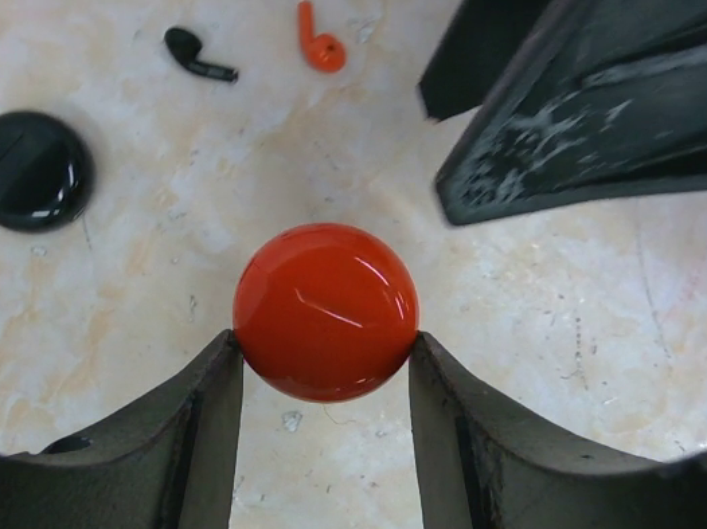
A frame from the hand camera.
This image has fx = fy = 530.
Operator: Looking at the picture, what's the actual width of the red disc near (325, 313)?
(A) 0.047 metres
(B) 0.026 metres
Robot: (A)
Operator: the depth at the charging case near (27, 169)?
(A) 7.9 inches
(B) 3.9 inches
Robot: (A)
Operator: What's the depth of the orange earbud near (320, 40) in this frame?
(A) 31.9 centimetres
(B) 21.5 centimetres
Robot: (B)
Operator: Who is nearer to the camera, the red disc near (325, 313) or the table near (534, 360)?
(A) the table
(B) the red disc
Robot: (B)
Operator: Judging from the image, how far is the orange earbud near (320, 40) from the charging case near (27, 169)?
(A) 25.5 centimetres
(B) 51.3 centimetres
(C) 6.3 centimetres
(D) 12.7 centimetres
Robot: (D)
